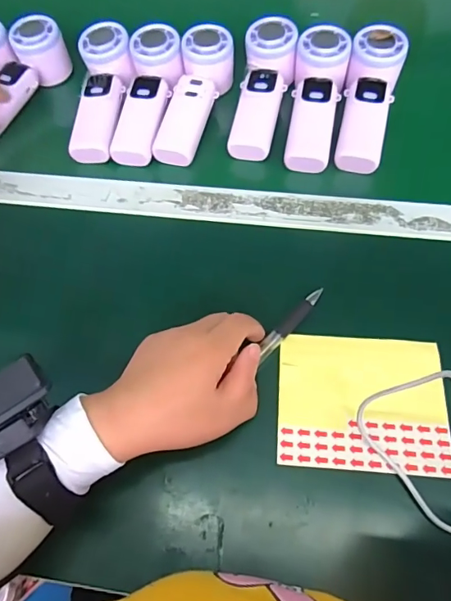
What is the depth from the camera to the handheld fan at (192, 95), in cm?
49.4
